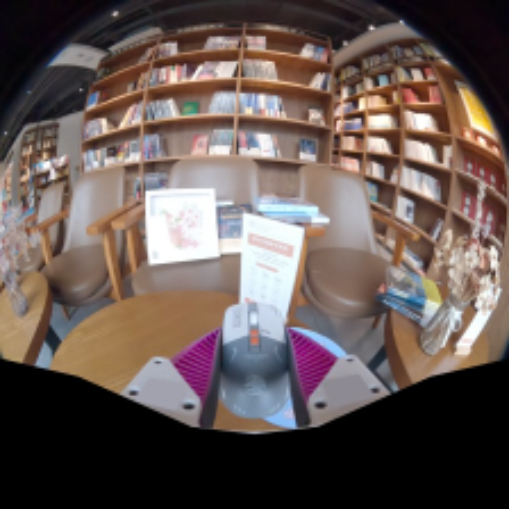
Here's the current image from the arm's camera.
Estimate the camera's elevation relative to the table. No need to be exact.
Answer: The camera is at 0.31 m.
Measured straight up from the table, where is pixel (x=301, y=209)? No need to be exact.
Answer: Its height is 0.14 m.
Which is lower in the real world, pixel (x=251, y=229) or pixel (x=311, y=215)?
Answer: It's pixel (x=311, y=215).
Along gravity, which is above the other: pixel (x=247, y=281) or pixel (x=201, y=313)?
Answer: It's pixel (x=247, y=281).
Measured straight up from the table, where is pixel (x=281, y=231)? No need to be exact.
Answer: Its height is 0.20 m.
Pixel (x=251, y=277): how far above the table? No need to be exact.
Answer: It's 0.10 m up.
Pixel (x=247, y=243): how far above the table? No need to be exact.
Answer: Its height is 0.16 m.
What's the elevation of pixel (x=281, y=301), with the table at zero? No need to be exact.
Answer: Its height is 0.07 m.
